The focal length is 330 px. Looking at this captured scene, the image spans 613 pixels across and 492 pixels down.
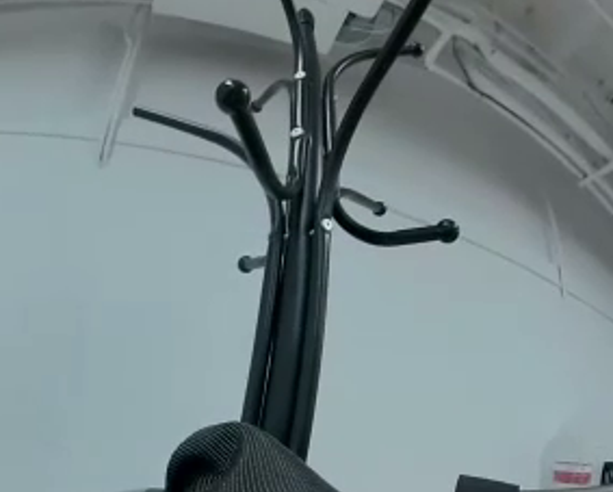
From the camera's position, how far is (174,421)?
895mm

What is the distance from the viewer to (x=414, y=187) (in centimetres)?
186.9

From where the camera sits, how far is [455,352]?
153.2 centimetres

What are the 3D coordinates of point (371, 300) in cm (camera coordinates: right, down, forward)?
(27.3, 21.6, 143.3)

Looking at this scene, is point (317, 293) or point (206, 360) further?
point (206, 360)

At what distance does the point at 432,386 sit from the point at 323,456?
23.12 inches

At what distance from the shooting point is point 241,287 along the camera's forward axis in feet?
3.970

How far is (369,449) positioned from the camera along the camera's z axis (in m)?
1.154

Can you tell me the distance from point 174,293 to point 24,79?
4.759 feet

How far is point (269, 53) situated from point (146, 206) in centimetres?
131.0

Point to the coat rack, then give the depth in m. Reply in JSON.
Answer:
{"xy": [297, 213], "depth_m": 0.289}

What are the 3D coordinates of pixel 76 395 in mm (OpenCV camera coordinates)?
(-708, 464, 793)

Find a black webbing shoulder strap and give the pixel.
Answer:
(243, 471)

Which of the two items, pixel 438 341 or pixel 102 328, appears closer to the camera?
pixel 102 328

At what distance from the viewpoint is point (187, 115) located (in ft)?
4.940

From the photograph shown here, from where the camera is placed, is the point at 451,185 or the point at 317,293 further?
the point at 451,185

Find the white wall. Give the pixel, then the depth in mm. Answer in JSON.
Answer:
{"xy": [20, 324], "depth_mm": 809}

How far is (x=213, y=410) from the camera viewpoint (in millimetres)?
967

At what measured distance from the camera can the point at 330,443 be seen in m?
1.097

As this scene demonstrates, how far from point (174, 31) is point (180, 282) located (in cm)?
160.2
